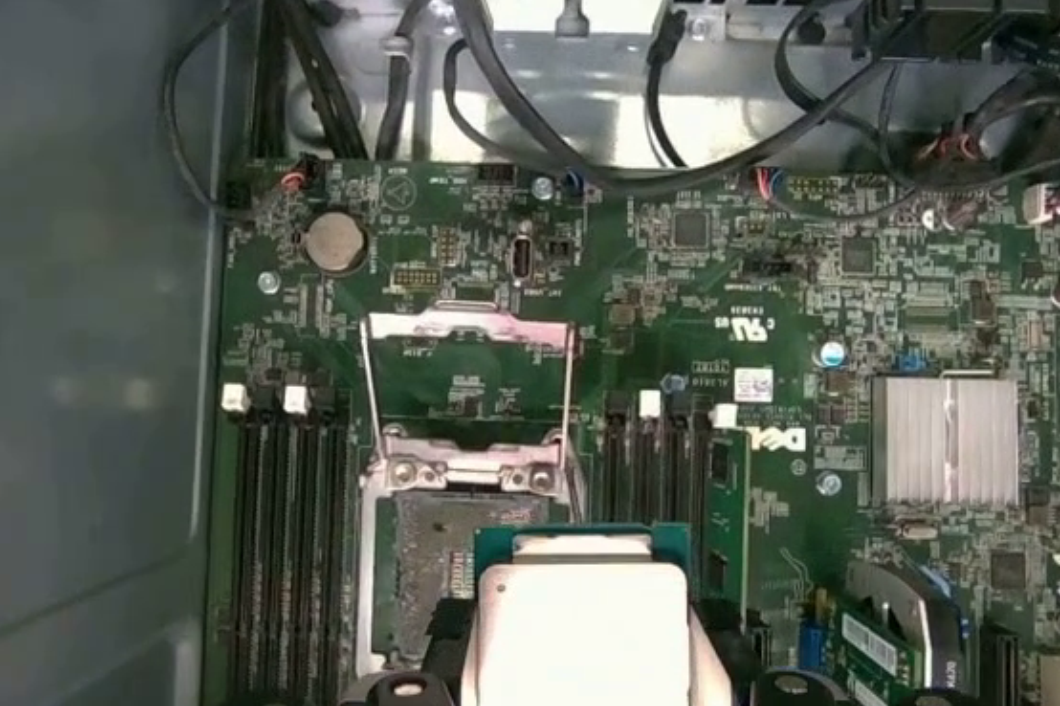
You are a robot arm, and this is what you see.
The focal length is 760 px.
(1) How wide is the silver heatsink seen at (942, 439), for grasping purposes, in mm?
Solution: 46 mm.
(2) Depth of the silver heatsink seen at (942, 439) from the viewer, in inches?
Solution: 9.7 in.
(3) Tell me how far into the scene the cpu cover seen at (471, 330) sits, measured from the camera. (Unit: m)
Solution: 0.262 m.
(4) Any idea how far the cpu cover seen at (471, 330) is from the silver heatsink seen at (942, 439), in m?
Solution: 0.159 m.
